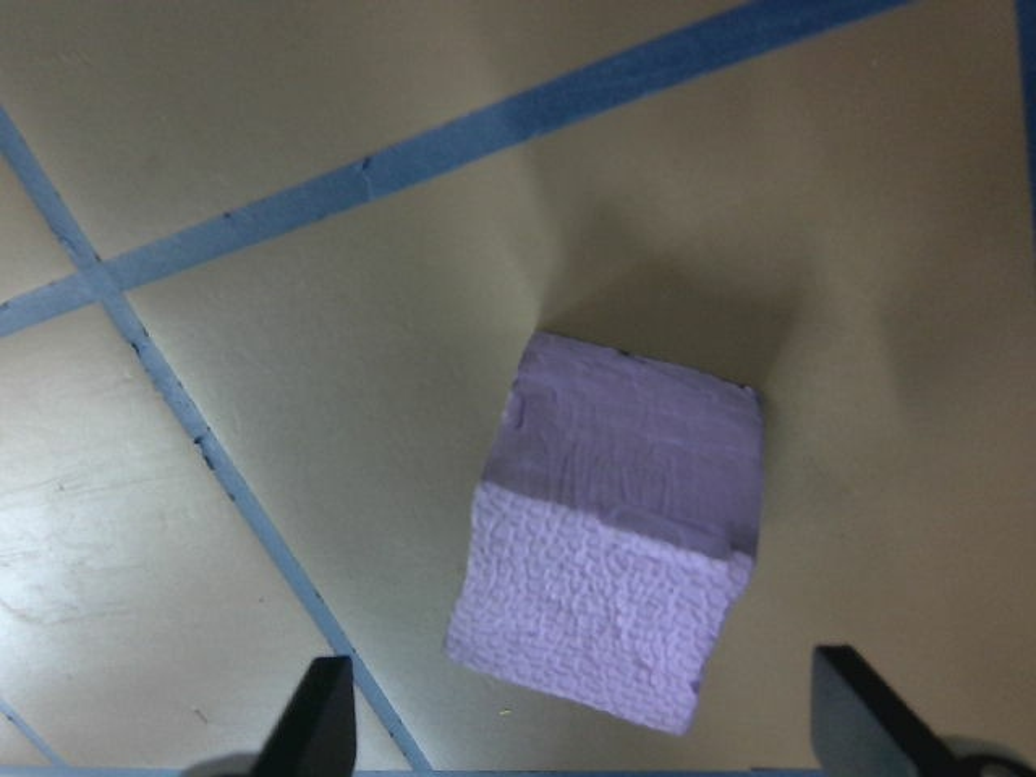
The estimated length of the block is 8.1 cm.
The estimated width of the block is 5.2 cm.
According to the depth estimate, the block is 13.8 cm from the camera.
